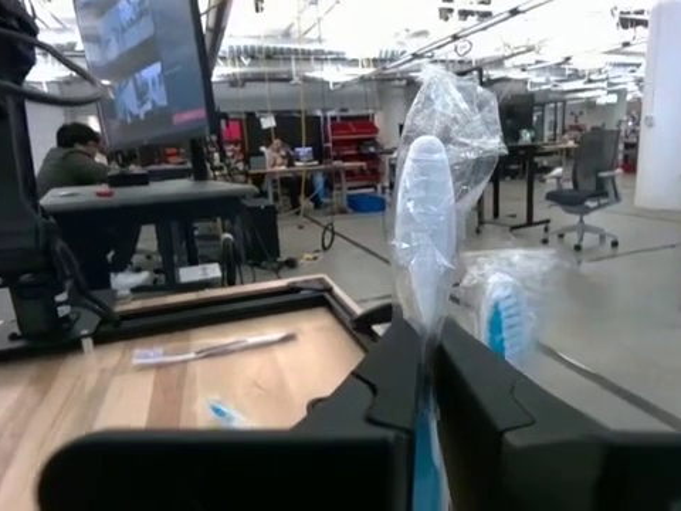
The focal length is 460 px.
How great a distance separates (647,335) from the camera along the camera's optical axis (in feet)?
7.715

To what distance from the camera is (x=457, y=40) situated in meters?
5.801

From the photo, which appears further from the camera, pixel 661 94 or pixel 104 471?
pixel 661 94

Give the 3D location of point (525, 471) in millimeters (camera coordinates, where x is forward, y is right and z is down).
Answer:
(50, 21, 24)

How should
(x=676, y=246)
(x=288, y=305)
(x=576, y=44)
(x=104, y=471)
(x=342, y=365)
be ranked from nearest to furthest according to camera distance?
(x=104, y=471)
(x=342, y=365)
(x=288, y=305)
(x=676, y=246)
(x=576, y=44)

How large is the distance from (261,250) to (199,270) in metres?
0.541

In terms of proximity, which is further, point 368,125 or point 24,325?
point 368,125

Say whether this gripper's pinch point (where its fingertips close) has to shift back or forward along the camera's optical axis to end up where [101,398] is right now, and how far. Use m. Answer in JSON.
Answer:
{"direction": "forward", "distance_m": 0.375}

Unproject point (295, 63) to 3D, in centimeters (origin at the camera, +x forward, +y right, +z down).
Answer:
(596.3, -55.8, -246.3)

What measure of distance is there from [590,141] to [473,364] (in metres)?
4.942

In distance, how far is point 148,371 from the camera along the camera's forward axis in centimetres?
53.5

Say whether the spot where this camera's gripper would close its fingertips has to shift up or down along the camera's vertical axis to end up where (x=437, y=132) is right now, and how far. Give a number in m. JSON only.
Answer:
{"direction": "up", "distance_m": 0.046}

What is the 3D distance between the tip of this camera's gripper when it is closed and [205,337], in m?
0.552

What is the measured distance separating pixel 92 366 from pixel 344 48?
6115mm

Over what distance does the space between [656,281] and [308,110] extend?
450.9 centimetres

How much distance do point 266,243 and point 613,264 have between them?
113.87 inches

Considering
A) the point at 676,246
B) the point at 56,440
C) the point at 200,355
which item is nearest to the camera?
the point at 56,440

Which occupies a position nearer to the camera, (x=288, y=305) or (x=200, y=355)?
(x=200, y=355)

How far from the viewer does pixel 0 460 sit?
398 mm

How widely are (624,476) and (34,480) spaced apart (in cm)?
44.8

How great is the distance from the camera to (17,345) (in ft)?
1.911

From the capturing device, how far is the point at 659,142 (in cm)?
516.9

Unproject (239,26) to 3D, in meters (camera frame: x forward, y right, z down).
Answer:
(5.818, -1.242, -2.840)

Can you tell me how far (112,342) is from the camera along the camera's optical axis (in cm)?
62.0

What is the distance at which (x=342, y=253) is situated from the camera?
4539 mm

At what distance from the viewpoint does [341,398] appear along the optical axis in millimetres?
67

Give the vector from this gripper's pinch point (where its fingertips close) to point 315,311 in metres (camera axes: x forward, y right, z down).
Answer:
(0.571, -0.055, 0.063)
